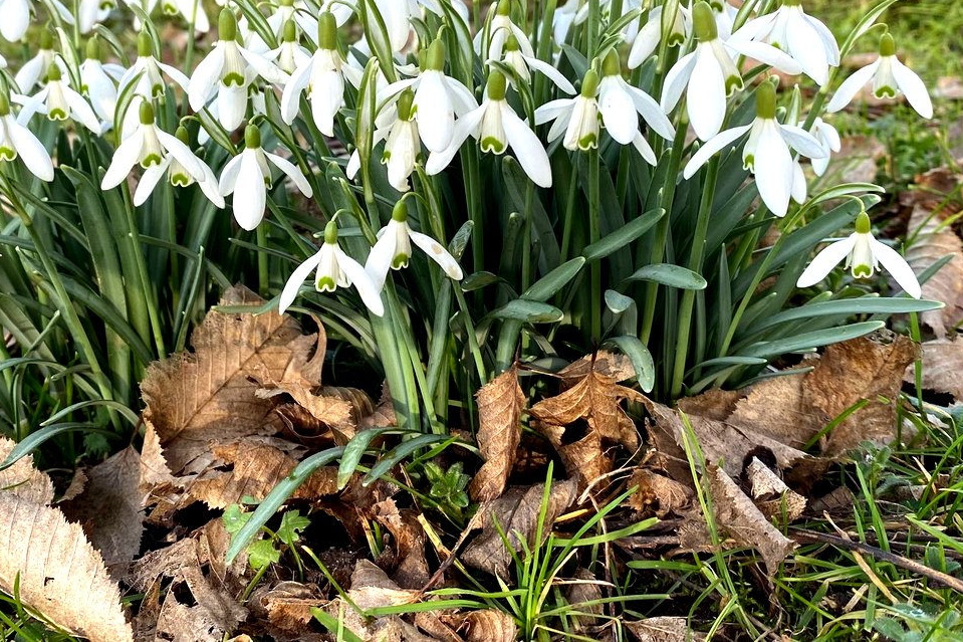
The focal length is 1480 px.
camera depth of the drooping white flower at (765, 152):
0.369 metres
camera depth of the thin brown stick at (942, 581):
0.382 metres
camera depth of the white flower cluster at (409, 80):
0.374 metres
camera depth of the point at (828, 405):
0.436 metres
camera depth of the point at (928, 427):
0.441 metres
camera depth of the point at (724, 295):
0.431 metres
